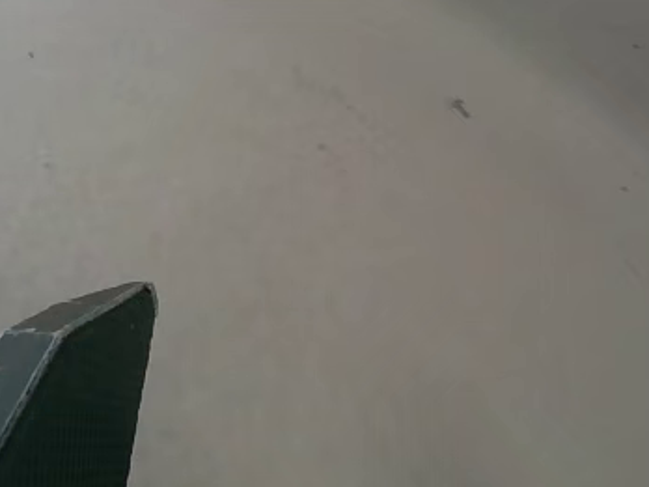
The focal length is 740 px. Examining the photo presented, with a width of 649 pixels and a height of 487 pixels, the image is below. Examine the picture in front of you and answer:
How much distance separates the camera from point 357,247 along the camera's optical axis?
180mm

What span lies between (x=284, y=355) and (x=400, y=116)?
95 millimetres

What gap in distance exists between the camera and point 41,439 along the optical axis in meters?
0.068

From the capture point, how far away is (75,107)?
190 mm

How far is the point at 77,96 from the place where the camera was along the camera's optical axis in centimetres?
19.4

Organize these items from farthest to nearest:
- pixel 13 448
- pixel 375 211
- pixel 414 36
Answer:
pixel 414 36 > pixel 375 211 > pixel 13 448

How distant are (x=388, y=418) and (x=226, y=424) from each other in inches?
1.29

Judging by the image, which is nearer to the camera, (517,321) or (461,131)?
(517,321)

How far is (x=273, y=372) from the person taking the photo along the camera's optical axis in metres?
0.151

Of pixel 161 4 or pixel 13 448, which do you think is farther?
pixel 161 4

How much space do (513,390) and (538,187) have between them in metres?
0.074

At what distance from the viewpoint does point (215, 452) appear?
0.446ft

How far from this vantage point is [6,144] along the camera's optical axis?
0.176m

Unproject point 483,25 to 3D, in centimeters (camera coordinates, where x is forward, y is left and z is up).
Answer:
(26.7, -5.8, 7.9)

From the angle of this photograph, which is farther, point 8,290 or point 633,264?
point 633,264

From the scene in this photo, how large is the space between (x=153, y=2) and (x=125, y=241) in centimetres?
9.8

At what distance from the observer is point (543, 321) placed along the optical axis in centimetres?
17.6

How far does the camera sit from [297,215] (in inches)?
7.19

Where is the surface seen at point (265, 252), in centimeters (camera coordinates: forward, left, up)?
(17.2, 1.3, -0.2)

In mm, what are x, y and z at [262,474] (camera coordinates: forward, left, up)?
(135, 11, -43)

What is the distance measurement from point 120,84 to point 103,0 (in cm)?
4.0

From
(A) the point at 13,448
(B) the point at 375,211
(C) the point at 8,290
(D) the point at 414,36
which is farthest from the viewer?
(D) the point at 414,36

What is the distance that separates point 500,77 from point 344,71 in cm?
5.6
